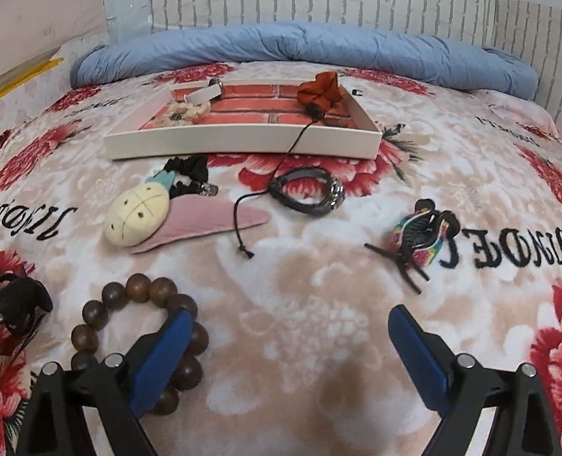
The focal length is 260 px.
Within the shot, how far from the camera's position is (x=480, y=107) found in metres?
0.58

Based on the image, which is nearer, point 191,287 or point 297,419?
point 297,419

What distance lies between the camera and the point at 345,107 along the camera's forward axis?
1.269ft

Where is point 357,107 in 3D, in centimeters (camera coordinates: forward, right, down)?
(32.9, 10.8, -17.3)

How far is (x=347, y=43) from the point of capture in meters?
0.67

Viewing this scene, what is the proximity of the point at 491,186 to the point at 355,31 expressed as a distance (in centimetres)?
79.1

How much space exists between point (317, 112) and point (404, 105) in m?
0.24

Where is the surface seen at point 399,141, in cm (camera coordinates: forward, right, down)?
(32.2, 16.7, -12.4)

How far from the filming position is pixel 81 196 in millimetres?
229

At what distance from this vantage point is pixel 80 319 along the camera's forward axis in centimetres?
12.9

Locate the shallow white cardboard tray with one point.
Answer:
(242, 144)

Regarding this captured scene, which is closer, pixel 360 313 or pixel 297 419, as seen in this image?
pixel 297 419

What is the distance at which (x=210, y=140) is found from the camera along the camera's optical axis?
0.26 metres

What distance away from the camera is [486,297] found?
0.470ft

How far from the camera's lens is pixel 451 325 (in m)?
0.13

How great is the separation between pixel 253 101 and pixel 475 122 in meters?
0.50

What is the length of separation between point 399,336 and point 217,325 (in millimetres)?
97

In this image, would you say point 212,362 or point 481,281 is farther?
point 481,281
